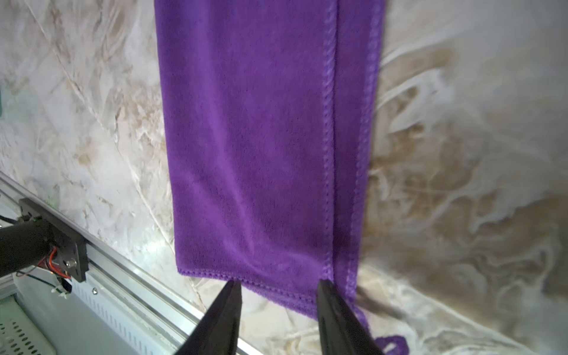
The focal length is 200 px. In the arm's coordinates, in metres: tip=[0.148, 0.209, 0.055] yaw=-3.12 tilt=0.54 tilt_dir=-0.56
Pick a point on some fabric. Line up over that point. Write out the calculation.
Fabric: pixel (269, 68)
Spot straight below the gripper: (307, 250)
Error right in the image ≈ -0.025 m
Error up in the image ≈ 0.104 m
Image right, in the arm's axes = (cos(yaw), sin(yaw)) = (cos(-3.12), sin(-3.12)) = (-1.000, -0.022)
Image up, in the arm's axes = (-sin(yaw), cos(yaw)) = (0.022, -1.000)
Move = error right * image right + error up * image up = -0.025 * (-1.000, -0.022) + 0.104 * (0.022, -1.000) = (0.027, -0.103) m
New position = tip + move = (0.148, 0.209) + (0.027, -0.103) = (0.175, 0.106) m
Length of the move = sqrt(0.027^2 + (-0.103)^2) = 0.106 m
Already lined up (within 0.02 m)? 0.106 >= 0.02, so no
